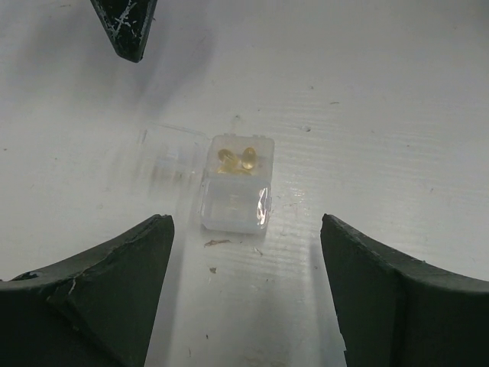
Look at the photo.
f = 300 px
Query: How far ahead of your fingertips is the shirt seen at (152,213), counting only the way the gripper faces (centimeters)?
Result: can't see any shirt
